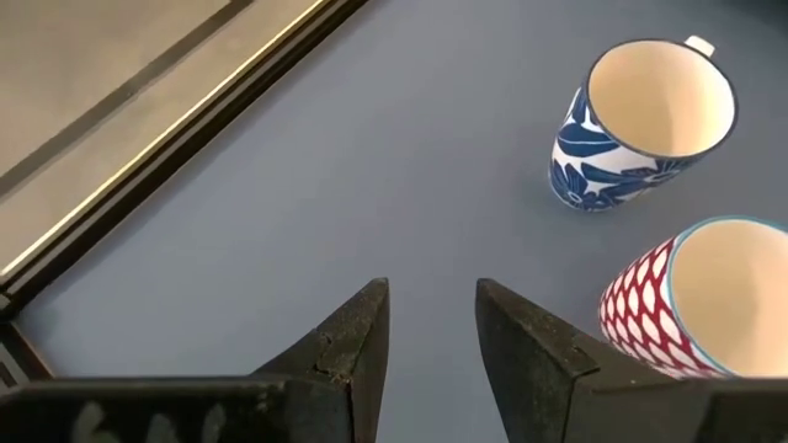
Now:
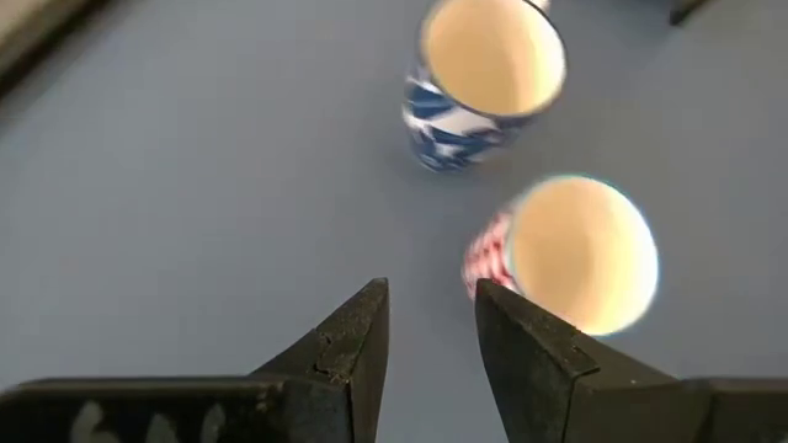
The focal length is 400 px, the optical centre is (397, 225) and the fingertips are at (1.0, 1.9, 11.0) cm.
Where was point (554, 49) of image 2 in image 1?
[725, 95]
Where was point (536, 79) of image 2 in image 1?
[702, 123]
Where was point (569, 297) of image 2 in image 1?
[732, 341]
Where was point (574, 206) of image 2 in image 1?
[742, 248]
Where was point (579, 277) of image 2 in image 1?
[745, 323]
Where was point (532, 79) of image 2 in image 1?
[697, 123]
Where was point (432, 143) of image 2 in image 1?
[583, 180]
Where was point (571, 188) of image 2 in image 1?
[739, 229]
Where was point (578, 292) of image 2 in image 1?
[743, 337]
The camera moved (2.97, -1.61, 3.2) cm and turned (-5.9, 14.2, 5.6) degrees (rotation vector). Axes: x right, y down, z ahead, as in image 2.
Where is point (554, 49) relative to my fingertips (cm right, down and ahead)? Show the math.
In image 1: (725, 95)
Lens distortion: small, but the point shifts too little to triangulate reliably
Estimated depth ≈ 22.4 cm
Right of the camera = (x − centre x) × depth ÷ focal length = (554 − 397) × 22.4 ÷ 400 = 8.8 cm
Down from the camera = (y − centre y) × depth ÷ focal length = (49 − 225) × 22.4 ÷ 400 = -9.9 cm
Offset = (right, down, depth) − fingertips = (8.8, -9.9, 22.4) − (1.0, 1.9, 11.0) = (7.8, -11.8, 11.4) cm
If I closed now, would that point be between the fingertips? no
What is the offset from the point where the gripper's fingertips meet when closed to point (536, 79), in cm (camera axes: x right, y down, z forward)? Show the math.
In image 1: (702, 123)
Lens distortion: small, but the point shifts too little to triangulate reliably
Estimated depth ≈ 23.4 cm
Right of the camera = (x − centre x) × depth ÷ focal length = (536 − 397) × 23.4 ÷ 400 = 8.1 cm
Down from the camera = (y − centre y) × depth ÷ focal length = (79 − 225) × 23.4 ÷ 400 = -8.5 cm
Offset = (right, down, depth) − fingertips = (8.1, -8.5, 23.4) − (1.0, 1.9, 11.0) = (7.1, -10.4, 12.4) cm
If I closed now, would that point be between the fingertips? no
